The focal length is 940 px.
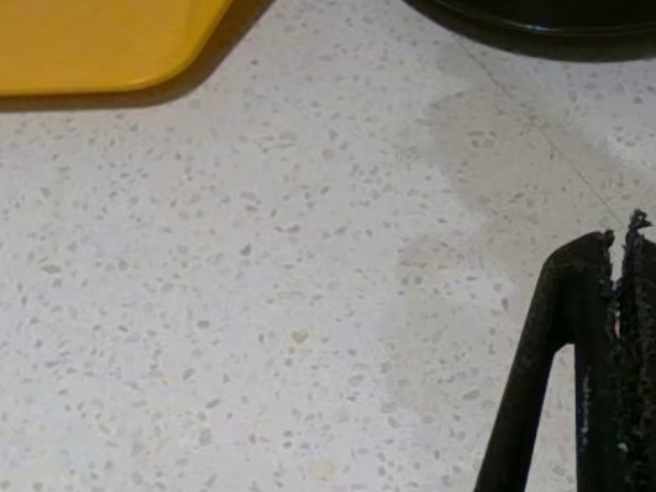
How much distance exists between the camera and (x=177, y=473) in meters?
0.29

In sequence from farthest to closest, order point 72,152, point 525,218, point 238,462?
1. point 72,152
2. point 525,218
3. point 238,462

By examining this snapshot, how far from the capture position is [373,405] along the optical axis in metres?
0.30

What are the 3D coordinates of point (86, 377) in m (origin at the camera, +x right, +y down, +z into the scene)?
(-0.074, 0.042, 0.318)

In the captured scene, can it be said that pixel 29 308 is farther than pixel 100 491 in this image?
Yes

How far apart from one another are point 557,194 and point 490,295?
0.05 meters

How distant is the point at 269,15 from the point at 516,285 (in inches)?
6.33

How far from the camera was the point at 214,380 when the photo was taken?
311 millimetres

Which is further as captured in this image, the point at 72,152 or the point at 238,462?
the point at 72,152

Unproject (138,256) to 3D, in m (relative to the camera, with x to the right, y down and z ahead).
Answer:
(-0.062, 0.004, 0.342)

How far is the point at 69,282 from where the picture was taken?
0.34m

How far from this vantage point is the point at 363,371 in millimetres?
305

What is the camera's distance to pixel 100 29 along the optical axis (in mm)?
405

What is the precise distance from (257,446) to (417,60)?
16.7cm

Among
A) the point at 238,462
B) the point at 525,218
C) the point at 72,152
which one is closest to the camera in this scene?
the point at 238,462

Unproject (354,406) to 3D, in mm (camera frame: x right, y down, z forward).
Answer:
(9, 51, 299)

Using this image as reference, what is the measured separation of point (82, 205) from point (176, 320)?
2.41 inches

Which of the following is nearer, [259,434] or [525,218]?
[259,434]

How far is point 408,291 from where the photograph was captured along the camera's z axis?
32.0 cm

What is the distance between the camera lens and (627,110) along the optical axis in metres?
0.35

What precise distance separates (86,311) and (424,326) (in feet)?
0.36

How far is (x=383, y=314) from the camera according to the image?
0.32m
